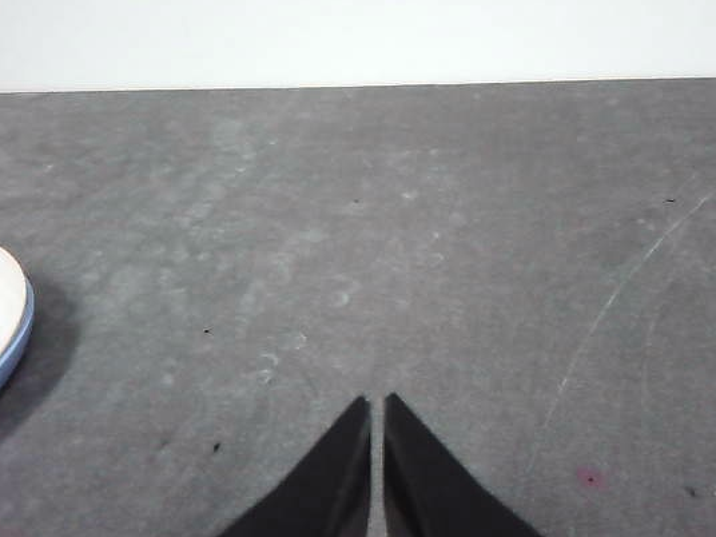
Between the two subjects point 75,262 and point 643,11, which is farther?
point 643,11

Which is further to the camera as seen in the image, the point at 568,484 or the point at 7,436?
the point at 7,436

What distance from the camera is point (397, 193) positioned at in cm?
47.1

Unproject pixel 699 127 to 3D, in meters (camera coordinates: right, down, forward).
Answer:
(0.309, -0.128, 0.540)

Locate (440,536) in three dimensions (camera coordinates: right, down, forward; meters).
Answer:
(0.010, 0.033, 0.073)

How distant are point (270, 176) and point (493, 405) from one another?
30.5 cm

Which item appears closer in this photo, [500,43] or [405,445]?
[405,445]

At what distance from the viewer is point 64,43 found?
0.716 meters

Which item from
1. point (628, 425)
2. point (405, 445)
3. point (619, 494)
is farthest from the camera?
point (628, 425)

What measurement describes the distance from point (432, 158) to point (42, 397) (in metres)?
0.350

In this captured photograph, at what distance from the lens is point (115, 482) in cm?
25.4

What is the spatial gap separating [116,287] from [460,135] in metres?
0.333

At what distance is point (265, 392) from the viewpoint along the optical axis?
0.964 ft

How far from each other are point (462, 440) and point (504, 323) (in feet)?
0.281

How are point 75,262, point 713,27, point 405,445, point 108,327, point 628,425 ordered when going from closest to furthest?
point 405,445 → point 628,425 → point 108,327 → point 75,262 → point 713,27

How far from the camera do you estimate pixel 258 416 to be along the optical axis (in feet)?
0.919

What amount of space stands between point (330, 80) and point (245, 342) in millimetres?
456

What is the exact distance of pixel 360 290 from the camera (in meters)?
0.363

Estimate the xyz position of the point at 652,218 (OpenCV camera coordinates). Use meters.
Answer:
(0.203, -0.035, 0.412)

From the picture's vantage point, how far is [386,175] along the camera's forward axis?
499 millimetres

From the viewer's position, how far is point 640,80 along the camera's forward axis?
658 mm

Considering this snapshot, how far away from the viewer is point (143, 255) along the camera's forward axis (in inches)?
16.26

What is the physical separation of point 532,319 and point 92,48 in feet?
2.060
